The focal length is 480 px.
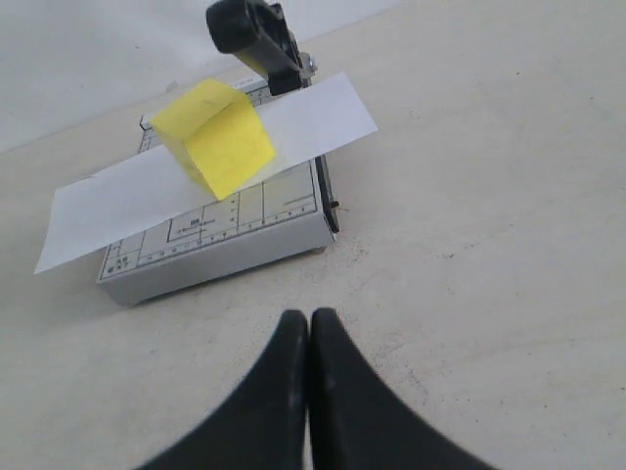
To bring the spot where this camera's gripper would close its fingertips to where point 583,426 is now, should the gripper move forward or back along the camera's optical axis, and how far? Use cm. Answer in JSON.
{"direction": "forward", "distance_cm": 10.8}

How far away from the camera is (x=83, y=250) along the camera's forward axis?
0.399m

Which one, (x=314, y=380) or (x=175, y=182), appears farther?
(x=175, y=182)

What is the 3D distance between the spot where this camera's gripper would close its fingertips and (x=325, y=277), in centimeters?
22.4

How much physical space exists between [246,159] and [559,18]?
0.329 m

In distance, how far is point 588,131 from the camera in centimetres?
35.1

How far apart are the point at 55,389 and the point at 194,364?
11.6 centimetres

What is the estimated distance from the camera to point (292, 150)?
39.5 centimetres

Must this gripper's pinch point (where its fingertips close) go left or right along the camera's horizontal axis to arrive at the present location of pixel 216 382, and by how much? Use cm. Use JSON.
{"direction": "left", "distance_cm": 6.1}

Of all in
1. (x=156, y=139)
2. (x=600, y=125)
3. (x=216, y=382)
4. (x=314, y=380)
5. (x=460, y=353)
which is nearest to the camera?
(x=314, y=380)

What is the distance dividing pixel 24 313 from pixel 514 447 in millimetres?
408

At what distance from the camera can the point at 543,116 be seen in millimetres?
378

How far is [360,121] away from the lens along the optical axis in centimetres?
38.9

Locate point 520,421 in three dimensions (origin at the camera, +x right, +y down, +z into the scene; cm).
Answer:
(10.3, 10.1, 23.8)

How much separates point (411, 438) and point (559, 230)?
0.277 metres

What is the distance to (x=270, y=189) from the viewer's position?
37.1 cm

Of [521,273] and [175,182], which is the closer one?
[521,273]

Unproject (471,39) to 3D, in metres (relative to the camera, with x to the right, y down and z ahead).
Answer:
(0.162, -0.176, 0.489)

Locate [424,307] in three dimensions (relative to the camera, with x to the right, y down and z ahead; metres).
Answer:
(0.070, 0.057, 0.299)

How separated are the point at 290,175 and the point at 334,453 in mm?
317

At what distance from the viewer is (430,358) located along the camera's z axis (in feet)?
0.905

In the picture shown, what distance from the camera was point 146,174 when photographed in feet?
1.473

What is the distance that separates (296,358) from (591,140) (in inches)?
13.12

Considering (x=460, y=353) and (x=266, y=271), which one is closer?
(x=460, y=353)

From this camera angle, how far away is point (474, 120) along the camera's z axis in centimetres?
40.3

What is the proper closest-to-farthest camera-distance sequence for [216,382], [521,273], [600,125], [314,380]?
1. [314,380]
2. [521,273]
3. [216,382]
4. [600,125]

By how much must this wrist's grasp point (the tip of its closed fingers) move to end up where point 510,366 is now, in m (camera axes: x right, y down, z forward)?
(0.106, 0.048, 0.138)
